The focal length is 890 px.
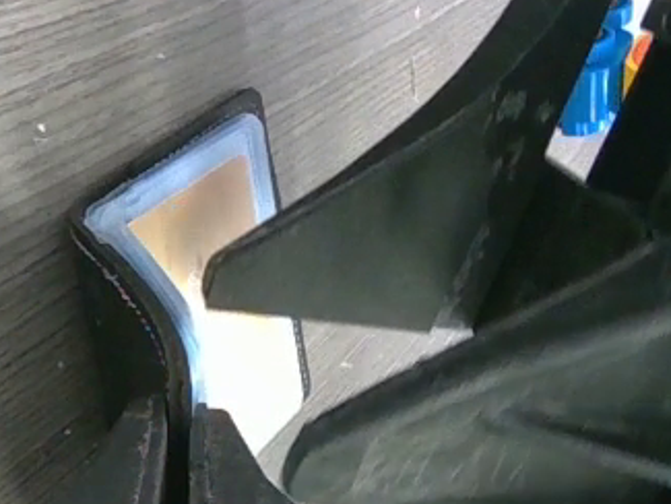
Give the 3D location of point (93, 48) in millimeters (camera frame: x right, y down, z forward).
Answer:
(-54, -45, 194)

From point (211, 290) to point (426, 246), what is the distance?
54 mm

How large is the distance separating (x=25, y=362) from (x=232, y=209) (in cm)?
7.4

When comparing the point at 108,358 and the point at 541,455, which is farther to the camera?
the point at 108,358

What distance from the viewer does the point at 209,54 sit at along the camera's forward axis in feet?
0.768

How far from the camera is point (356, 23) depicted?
311 mm

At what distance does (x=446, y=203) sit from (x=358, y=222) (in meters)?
0.022

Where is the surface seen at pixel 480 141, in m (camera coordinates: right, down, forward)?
(0.032, -0.025, 0.217)

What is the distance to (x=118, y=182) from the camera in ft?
0.675

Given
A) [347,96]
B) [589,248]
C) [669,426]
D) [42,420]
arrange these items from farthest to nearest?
[347,96]
[589,248]
[42,420]
[669,426]

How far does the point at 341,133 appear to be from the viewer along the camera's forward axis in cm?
31.1

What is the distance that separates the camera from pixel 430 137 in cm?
21.2

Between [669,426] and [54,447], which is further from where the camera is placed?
[54,447]

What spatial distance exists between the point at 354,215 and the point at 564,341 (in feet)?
0.244

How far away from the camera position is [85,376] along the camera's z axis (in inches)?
8.00

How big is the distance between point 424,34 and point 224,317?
169 millimetres

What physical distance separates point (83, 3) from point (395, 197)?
8.3 centimetres

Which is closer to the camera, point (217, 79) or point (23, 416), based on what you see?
point (23, 416)

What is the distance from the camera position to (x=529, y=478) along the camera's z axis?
166mm

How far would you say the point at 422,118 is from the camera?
0.220 m

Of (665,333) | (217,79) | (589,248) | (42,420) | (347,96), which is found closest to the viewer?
(665,333)

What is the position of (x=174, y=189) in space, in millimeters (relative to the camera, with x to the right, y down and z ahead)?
(-40, -15, 215)

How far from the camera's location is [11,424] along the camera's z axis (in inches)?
7.16
